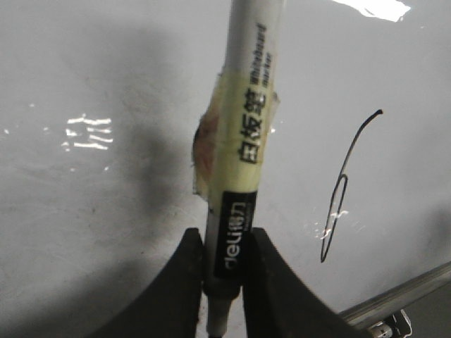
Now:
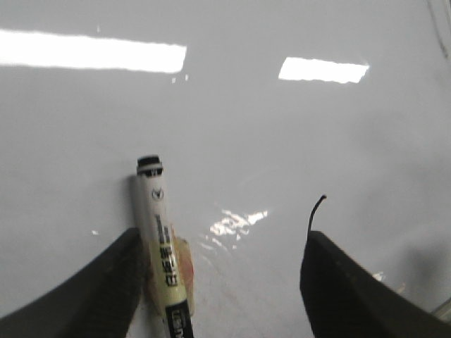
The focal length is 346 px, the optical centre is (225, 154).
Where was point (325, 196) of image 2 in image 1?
[381, 112]
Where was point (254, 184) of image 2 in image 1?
[306, 64]
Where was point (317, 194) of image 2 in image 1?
[373, 105]
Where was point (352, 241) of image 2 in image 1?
[391, 174]
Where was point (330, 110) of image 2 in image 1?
out of view
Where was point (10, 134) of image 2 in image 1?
out of view
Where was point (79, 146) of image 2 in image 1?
out of view
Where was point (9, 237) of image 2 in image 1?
out of view
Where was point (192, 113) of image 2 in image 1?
out of view
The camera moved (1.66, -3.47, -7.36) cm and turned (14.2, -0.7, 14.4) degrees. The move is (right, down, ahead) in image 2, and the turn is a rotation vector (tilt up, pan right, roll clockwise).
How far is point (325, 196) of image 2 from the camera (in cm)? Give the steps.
In image 1: (381, 112)
Lens distortion: small
With the camera's turn undone = (381, 112) rotated by (-14.2, 0.7, -14.4) degrees = (379, 159)
Disparity in x = 379 - 325 = 54 px
Pixels from centre = 379 - 225 = 154 px
Depth = (focal length · move right - pixels from centre · move ahead) / disparity = (346 · 1.66 - 154 · (-7.36)) / 54 = (574.36 - (-1133.44)) / 54 = 1707.8 / 54 = 31.6 cm
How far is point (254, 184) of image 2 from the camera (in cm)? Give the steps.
In image 1: (306, 64)
Lens distortion: small
With the camera's turn undone = (306, 64) rotated by (-14.2, 0.7, -14.4) degrees = (294, 134)
Disparity in y = 134 - 184 = -50 px
Pixels from centre = 134 - 154 = -20 px
Depth = (focal length · move down - pixels from centre · move ahead) / disparity = (346 · (-3.47) - (-20) · (-7.36)) / (-50) = (-1200.62 - 147.2) / (-50) = -1347.82 / (-50) = 27.0 cm
